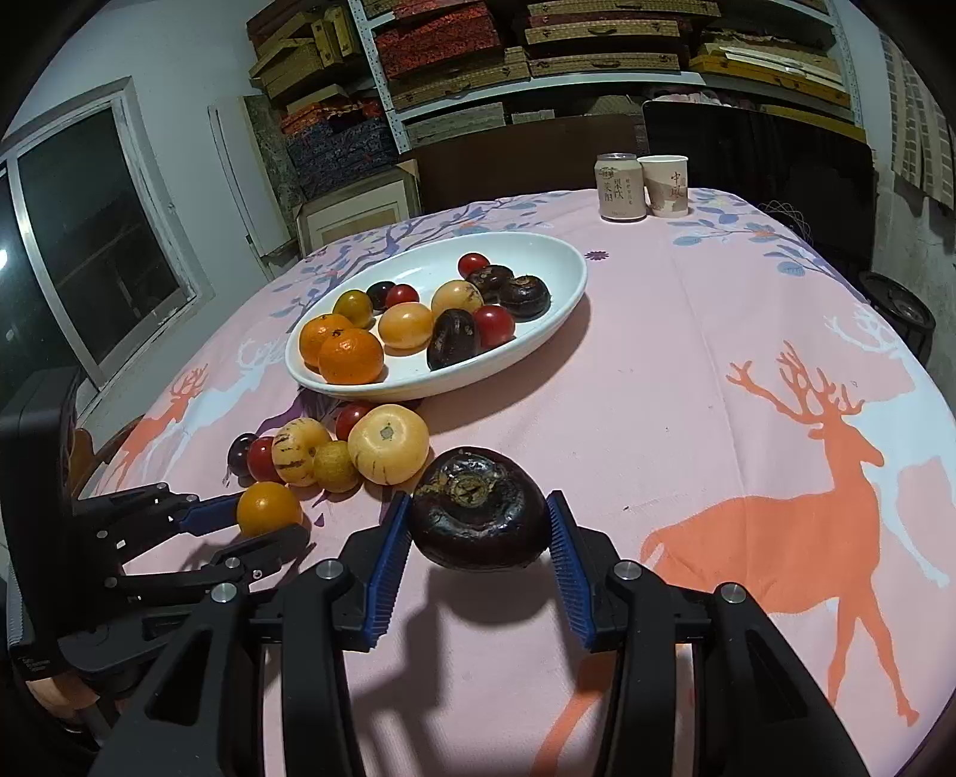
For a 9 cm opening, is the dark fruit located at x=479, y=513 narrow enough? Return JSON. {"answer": true}
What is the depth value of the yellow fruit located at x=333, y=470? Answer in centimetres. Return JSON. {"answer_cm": 19}
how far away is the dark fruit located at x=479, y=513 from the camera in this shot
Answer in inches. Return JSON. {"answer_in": 4}
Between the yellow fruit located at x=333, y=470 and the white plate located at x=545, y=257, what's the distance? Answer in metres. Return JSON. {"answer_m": 0.25}
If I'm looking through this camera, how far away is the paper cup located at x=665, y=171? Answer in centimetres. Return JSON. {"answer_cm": 36}
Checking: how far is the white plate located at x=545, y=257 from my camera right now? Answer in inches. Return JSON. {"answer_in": 12}
